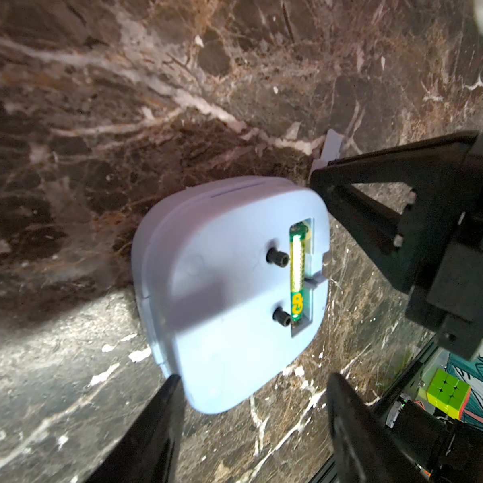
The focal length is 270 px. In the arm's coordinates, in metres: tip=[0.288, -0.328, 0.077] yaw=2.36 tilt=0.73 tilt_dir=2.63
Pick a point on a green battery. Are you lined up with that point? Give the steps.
Green battery: pixel (298, 230)
Going straight down, the gripper lands at: (221, 356)
Gap right in the picture ≈ 0.045 m
Gap up in the picture ≈ 0.041 m
Picture right, in the arm's axes = (cos(yaw), sin(yaw)) = (cos(2.36), sin(2.36)) = (-0.710, 0.704)
Picture up, in the arm's axes = (-sin(yaw), cos(yaw)) = (-0.704, -0.710)
Move = gap right × picture right + gap up × picture up = 0.045 × (-0.710, 0.704) + 0.041 × (-0.704, -0.710) = (-0.061, 0.003) m
Target = tip + move = (0.288, -0.328) + (-0.061, 0.003) = (0.227, -0.325) m
Distance to move = √((-0.061)² + 0.003²) = 0.061 m
Lined up (within 0.02 m)? 0.061 ≥ 0.02, so no
